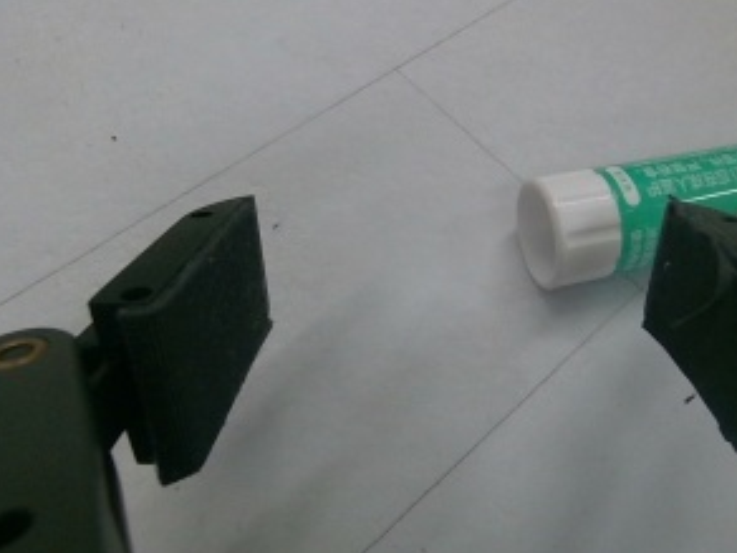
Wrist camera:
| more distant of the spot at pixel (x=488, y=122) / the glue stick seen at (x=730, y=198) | The spot at pixel (x=488, y=122). |
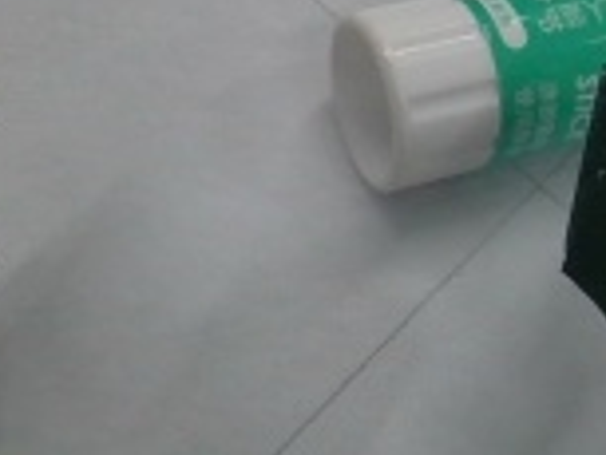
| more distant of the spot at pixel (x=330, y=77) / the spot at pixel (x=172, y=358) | The spot at pixel (x=330, y=77). |
